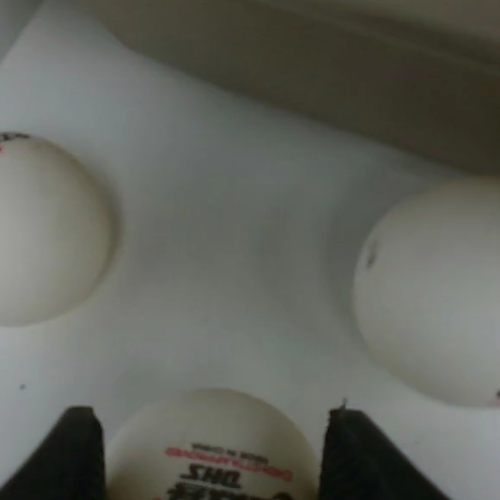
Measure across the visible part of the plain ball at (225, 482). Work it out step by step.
Actual size ≈ 3.1 cm
Edge pixels: (107, 482), (318, 482)
Size in the image = 318 − 107 = 211 px
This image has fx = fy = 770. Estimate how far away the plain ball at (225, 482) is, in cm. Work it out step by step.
Depth = focal length × actual size ÷ size in the image = 770 × 3.1 ÷ 211 = 11.3 cm
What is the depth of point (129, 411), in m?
0.162
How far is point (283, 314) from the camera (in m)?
0.163
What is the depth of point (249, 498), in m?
0.106
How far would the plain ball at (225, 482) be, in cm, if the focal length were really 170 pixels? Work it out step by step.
Depth = focal length × actual size ÷ size in the image = 170 × 3.1 ÷ 211 = 2.5 cm
